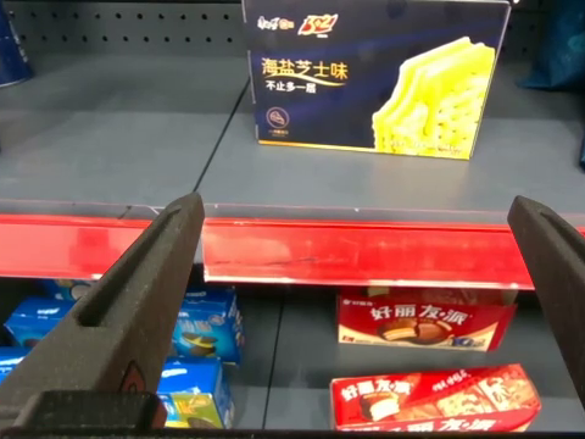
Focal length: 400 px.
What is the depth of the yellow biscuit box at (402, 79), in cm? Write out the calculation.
Real size ≈ 18.4 cm
Opposite edges: (251, 79), (490, 79)
Size in the image = 490 - 251 = 239 px
Depth = focal length × real size / size in the image = 400 × 18.4 / 239 = 30.8 cm
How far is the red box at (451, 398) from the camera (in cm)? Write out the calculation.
Real size ≈ 24.7 cm
Opposite edges: (332, 398), (538, 398)
Size in the image = 538 - 332 = 206 px
Depth = focal length × real size / size in the image = 400 × 24.7 / 206 = 48.0 cm
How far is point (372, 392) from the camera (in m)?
0.479
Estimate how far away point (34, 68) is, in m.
0.445
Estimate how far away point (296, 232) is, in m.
0.249
